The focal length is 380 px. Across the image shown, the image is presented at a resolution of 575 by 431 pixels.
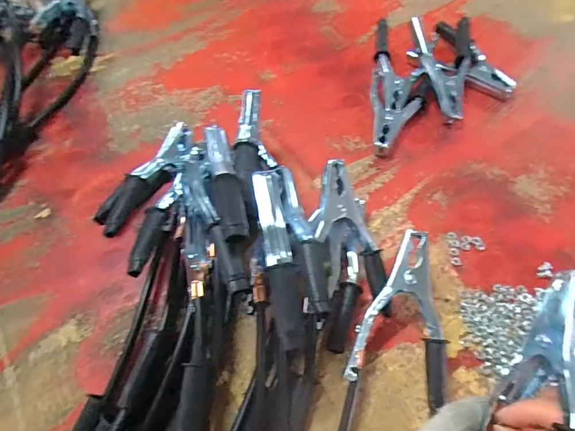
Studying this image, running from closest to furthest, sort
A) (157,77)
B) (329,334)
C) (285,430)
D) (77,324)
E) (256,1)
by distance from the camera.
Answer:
(285,430) → (329,334) → (77,324) → (157,77) → (256,1)

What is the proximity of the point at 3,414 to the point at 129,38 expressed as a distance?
53.7cm

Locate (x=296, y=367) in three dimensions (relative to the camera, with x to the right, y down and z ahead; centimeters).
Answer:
(0.8, 12.5, 31.5)

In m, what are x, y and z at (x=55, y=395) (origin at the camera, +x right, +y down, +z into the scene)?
(-0.207, 0.161, 0.341)

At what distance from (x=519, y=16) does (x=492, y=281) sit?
1.470 feet

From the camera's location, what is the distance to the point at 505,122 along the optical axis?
46.6 cm

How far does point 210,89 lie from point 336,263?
0.32 metres

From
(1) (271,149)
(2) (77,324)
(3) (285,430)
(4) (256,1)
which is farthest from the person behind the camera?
(4) (256,1)

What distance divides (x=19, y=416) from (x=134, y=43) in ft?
1.72

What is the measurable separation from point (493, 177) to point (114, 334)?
42.8 cm

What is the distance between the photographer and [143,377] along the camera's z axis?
0.30 metres

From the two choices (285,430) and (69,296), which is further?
(69,296)

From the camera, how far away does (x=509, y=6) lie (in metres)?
0.60

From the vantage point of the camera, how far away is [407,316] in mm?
352

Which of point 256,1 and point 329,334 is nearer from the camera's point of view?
point 329,334

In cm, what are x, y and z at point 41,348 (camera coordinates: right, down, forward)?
(-23.2, 12.5, 36.0)

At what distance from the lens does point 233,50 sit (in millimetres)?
572

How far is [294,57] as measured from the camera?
0.56m

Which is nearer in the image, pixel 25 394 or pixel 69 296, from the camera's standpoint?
pixel 25 394

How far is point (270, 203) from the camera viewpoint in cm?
31.9

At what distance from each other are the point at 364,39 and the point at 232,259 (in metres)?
0.44

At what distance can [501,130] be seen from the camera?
0.46 metres

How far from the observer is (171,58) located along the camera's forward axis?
1.882ft
